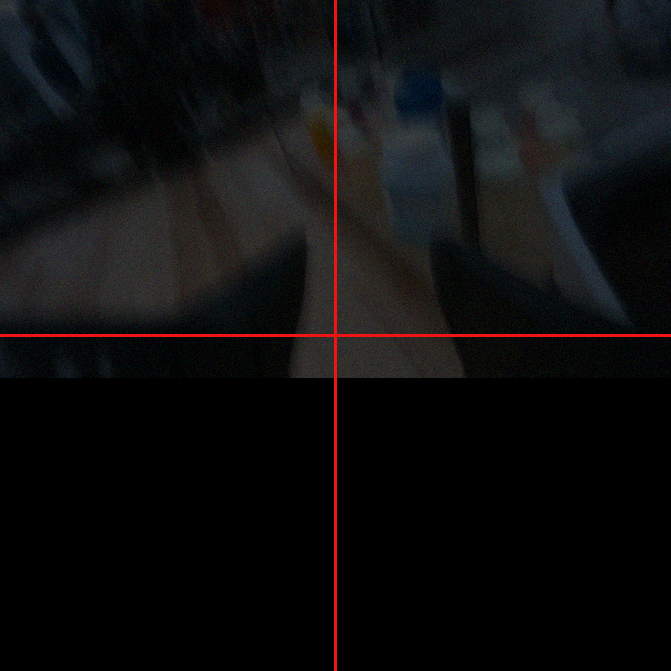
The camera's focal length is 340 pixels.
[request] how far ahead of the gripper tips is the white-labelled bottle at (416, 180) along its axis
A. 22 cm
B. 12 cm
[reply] B. 12 cm
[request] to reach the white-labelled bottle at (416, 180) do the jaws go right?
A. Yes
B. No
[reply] A. Yes
